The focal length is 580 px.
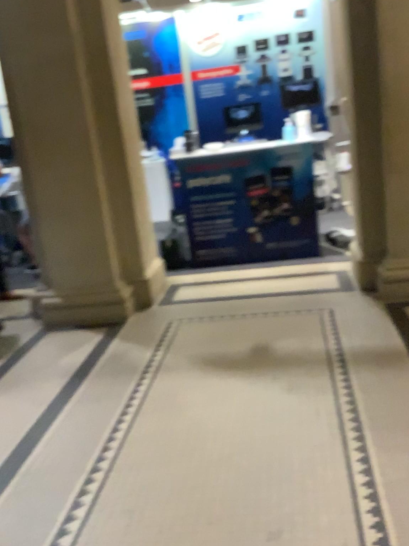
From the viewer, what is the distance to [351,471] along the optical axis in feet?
7.67

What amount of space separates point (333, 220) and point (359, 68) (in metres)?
1.16

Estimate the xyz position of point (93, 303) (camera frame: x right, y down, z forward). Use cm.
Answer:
(-88, 24, 458)

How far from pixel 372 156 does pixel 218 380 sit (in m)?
2.00

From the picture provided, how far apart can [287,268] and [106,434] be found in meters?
2.38

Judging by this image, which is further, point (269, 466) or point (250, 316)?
point (250, 316)

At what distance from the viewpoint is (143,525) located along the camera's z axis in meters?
2.20

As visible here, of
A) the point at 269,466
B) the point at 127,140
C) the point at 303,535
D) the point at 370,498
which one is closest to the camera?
the point at 303,535

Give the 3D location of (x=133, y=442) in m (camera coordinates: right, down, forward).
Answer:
(-0.34, 0.80, 2.76)

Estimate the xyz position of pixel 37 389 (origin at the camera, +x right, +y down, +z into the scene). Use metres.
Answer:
(-0.99, 0.69, 3.45)

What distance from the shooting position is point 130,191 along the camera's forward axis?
457 centimetres

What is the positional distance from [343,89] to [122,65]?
169cm

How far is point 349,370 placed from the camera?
3.17 metres

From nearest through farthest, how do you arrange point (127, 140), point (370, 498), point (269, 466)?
point (370, 498), point (269, 466), point (127, 140)

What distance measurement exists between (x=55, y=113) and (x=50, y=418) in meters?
2.24

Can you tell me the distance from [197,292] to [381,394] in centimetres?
212

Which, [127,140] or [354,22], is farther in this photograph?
[127,140]

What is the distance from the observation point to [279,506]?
7.22 feet

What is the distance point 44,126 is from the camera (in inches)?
167

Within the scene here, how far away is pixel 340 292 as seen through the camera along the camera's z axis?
14.5 ft

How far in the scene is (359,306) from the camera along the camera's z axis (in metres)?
4.12

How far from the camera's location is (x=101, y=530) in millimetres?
2205

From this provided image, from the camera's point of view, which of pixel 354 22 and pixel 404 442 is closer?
pixel 404 442
